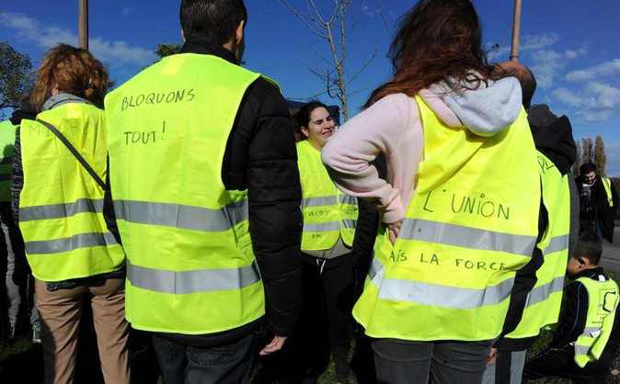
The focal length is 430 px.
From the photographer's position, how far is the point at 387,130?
4.66ft

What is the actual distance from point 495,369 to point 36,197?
2.46m

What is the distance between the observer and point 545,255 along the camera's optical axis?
1.94 meters

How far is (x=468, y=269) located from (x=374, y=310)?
35cm

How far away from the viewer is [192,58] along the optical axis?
153cm

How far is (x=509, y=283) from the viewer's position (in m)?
1.51

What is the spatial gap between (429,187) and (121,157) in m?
1.11

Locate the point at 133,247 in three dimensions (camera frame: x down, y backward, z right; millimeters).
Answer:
(209, -1620, -662)

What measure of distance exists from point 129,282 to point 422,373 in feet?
3.82

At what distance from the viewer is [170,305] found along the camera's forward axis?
1.52m

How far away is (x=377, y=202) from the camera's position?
1531 millimetres

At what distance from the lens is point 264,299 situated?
5.37ft

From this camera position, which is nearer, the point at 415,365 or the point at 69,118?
the point at 415,365

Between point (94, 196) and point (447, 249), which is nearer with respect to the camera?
point (447, 249)

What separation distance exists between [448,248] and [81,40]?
4721mm

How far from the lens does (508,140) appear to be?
4.75 ft

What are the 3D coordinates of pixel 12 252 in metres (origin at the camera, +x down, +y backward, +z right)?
(0.60, -4.26, -2.94)

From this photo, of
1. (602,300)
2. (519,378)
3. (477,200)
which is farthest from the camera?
(602,300)

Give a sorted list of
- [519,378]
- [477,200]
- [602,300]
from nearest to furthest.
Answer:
[477,200]
[519,378]
[602,300]

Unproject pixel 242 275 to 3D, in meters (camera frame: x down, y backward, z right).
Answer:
(0.30, -1.54, -0.24)

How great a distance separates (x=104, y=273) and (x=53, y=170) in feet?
1.99

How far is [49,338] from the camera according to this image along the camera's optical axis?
2381 mm

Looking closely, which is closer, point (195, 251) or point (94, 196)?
point (195, 251)
